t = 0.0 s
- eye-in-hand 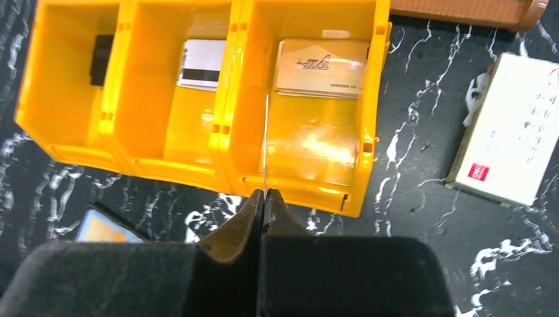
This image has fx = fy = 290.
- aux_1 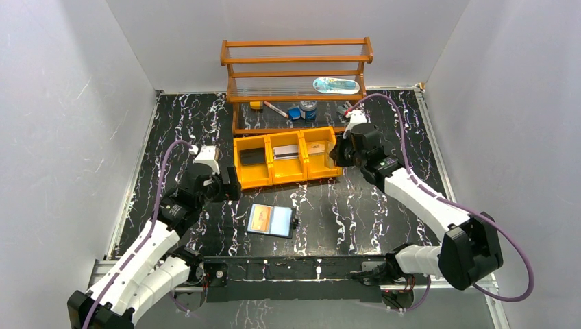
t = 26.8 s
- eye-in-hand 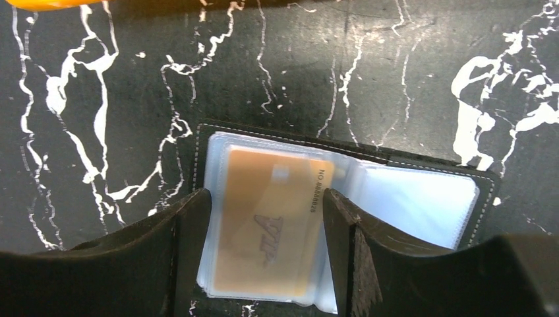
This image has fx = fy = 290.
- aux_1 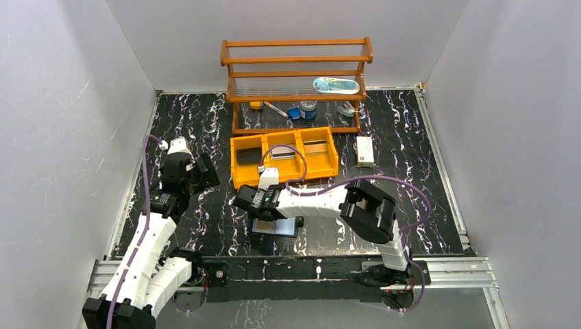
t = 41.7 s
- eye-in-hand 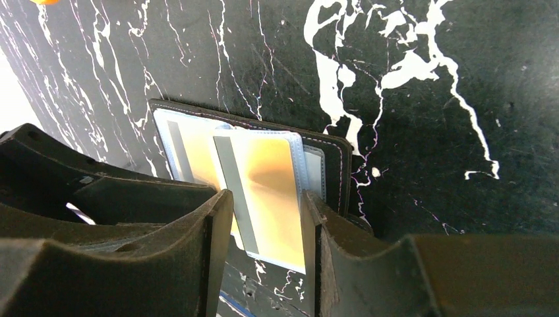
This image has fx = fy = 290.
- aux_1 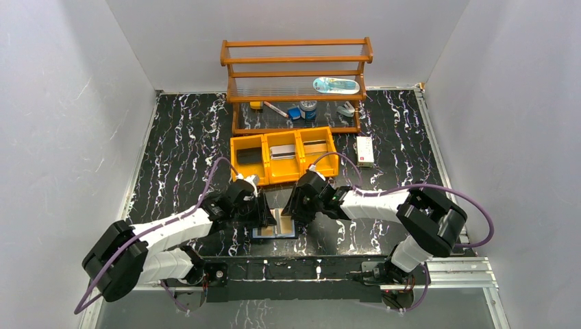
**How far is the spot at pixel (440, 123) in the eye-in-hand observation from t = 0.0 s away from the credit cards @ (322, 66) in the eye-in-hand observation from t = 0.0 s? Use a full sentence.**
In the real scene, the spot at pixel (440, 123) in the eye-in-hand observation from t = 0.0 s and the credit cards @ (322, 66) in the eye-in-hand observation from t = 0.0 s are separated by 12.6 centimeters, point to point.

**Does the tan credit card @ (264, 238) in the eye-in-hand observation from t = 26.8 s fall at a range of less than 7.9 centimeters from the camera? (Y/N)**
N.

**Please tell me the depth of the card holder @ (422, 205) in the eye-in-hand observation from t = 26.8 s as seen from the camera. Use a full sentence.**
In camera coordinates, the card holder @ (422, 205) in the eye-in-hand observation from t = 26.8 s has a depth of 14.3 centimeters.

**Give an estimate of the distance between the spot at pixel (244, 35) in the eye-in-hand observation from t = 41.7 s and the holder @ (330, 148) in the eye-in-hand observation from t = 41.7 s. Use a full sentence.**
The distance of the spot at pixel (244, 35) in the eye-in-hand observation from t = 41.7 s from the holder @ (330, 148) in the eye-in-hand observation from t = 41.7 s is about 6.8 centimeters.

